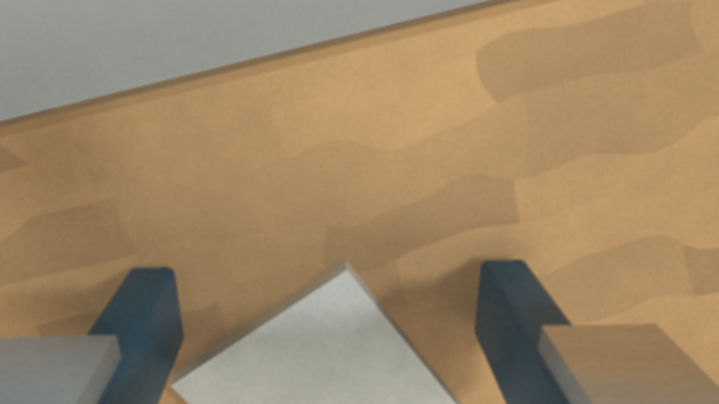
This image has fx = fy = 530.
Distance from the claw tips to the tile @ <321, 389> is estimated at 2.7 cm.
